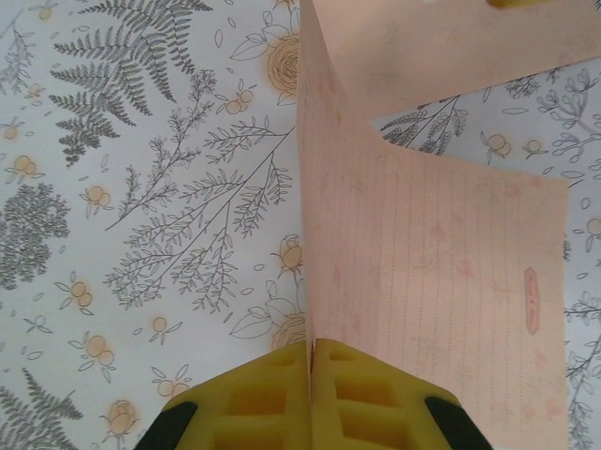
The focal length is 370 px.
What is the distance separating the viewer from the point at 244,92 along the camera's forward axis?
232mm

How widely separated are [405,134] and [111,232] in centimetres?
19.1

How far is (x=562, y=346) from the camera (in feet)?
0.627

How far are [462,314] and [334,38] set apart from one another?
0.180 m

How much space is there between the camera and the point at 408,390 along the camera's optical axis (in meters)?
0.066

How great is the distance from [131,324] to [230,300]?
0.064 meters

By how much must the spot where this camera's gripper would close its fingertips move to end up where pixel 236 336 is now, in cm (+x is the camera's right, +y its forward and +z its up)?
(-4.1, 11.9, -3.0)

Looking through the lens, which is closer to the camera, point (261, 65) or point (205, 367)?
point (205, 367)

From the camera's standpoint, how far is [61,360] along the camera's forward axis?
22.3 centimetres

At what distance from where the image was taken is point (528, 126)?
8.19 inches

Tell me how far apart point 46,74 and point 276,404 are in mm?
285

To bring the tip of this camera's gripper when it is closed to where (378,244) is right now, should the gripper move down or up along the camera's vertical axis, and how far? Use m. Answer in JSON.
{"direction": "up", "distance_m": 0.024}

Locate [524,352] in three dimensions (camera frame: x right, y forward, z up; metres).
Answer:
(0.115, 0.189, -0.066)

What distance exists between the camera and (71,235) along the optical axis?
233 mm

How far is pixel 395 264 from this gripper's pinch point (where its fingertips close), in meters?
0.116

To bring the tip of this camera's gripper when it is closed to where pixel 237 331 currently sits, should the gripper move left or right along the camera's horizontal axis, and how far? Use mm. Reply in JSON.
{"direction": "left", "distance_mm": 41}

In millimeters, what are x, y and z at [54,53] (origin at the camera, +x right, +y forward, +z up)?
(-173, 252, 120)

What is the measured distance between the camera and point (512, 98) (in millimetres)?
211

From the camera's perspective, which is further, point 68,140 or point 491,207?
point 68,140

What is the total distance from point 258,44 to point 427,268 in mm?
174

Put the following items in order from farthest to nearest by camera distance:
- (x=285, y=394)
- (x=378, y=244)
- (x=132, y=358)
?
(x=132, y=358) → (x=378, y=244) → (x=285, y=394)

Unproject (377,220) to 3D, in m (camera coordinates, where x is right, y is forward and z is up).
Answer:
(0.040, 0.199, 0.003)

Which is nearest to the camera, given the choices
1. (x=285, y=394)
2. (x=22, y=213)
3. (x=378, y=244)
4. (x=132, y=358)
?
(x=285, y=394)

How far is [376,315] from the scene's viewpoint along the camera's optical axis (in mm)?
193

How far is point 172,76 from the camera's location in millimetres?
239

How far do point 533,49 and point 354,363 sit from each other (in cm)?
22.7

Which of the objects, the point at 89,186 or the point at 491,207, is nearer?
the point at 491,207
